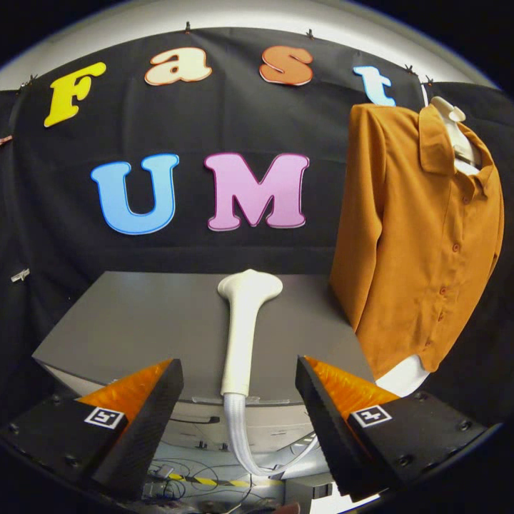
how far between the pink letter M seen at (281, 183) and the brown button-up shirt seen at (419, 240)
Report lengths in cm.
56.4
